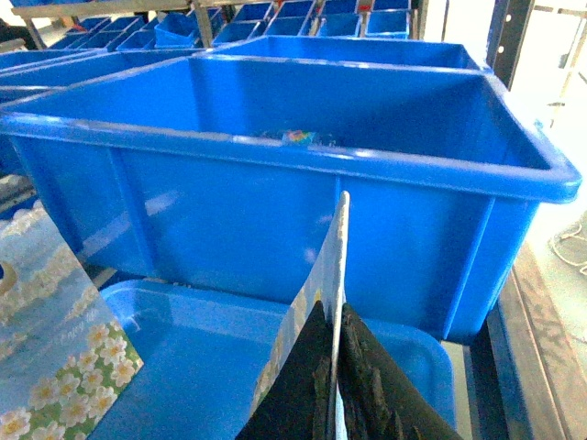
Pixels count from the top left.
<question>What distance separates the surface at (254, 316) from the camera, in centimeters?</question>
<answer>~32.8 centimeters</answer>
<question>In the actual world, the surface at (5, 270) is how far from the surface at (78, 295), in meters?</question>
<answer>~0.051 meters</answer>
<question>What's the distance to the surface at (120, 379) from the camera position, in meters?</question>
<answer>~0.288 meters</answer>
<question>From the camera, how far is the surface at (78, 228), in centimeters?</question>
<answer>~35.9 centimeters</answer>
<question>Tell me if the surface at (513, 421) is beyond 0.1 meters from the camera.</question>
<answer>yep</answer>
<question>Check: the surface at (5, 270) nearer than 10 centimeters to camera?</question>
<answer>nope</answer>
